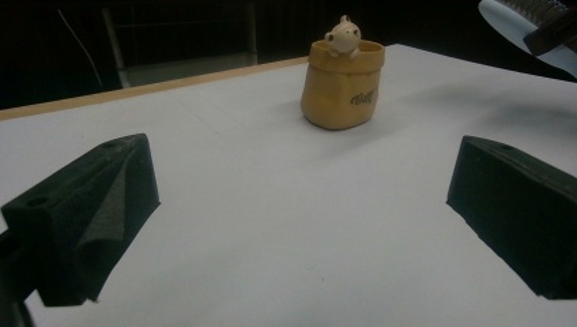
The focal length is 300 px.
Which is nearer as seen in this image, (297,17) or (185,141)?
(185,141)

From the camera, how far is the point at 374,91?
31.1 cm

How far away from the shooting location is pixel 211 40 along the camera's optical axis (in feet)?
5.625

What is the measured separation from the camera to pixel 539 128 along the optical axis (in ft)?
1.083

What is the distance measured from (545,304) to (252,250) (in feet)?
0.522

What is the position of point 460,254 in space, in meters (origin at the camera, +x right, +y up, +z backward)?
(0.105, -0.055, -0.180)

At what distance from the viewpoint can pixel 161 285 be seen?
156mm

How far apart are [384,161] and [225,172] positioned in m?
0.140

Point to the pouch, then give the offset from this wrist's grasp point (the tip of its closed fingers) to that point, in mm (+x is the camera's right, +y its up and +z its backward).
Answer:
(342, 94), offset (47, 63, -181)

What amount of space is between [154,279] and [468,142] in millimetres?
161

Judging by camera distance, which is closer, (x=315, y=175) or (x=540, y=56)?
(x=315, y=175)

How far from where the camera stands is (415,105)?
377mm

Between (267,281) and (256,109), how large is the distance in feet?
0.773

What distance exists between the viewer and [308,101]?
31.2cm

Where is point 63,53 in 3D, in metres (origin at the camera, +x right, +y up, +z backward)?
(-1.009, 0.492, -1.309)

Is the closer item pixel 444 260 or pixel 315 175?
pixel 444 260

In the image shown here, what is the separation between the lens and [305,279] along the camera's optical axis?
162mm

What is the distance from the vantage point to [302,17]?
84.23 inches
